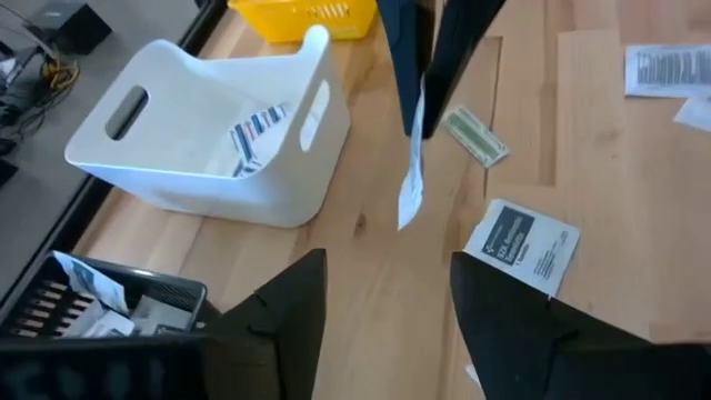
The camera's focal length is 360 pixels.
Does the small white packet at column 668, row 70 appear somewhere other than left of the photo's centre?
yes
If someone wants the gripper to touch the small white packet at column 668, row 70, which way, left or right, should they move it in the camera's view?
right
